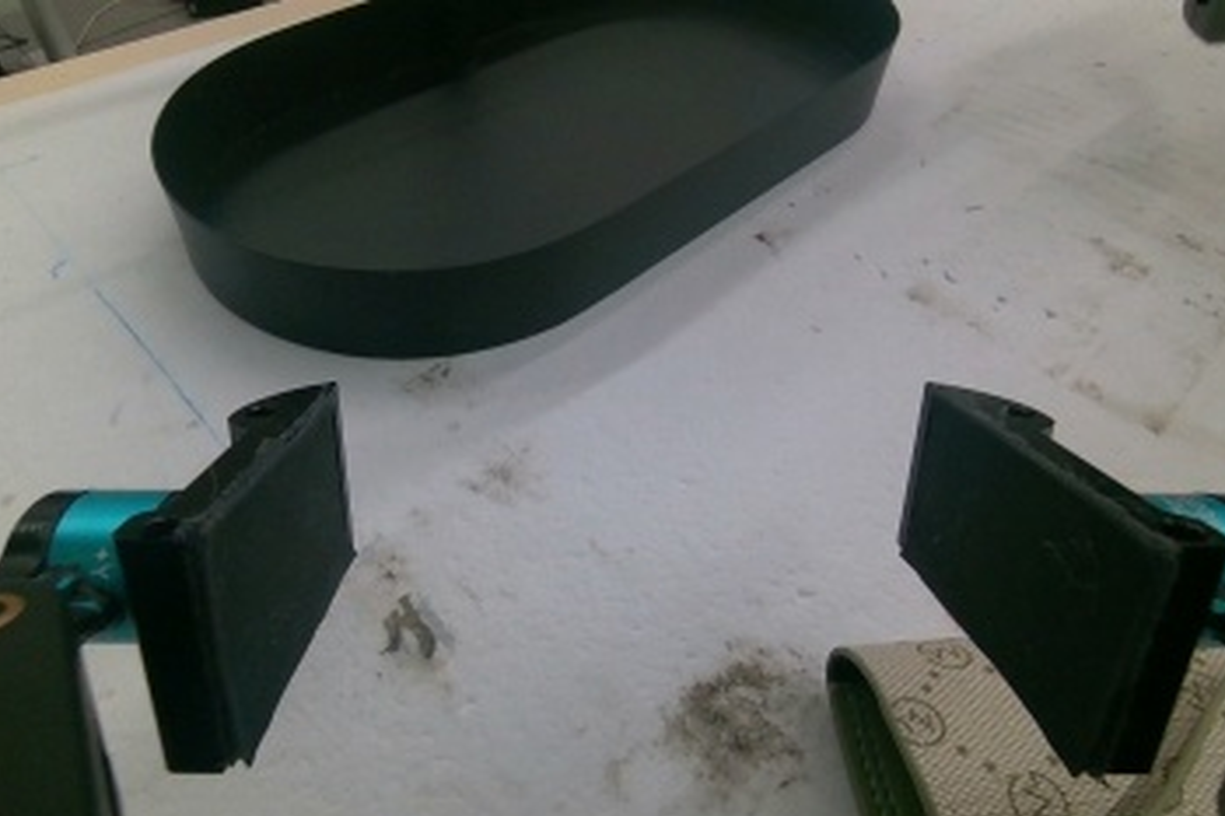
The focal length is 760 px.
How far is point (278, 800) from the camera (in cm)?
13.1
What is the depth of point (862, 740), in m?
0.137
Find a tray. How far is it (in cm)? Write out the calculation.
Pixel: (439, 162)
Endpoints: (159, 178), (785, 178)
Size in pixels = 785 - 159 = 626 px
True size ≈ 20.4 cm
Distance = focal length · true size / size in pixels = 760 · 20.4 / 626 = 24.8 cm
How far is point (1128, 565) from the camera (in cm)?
7.0
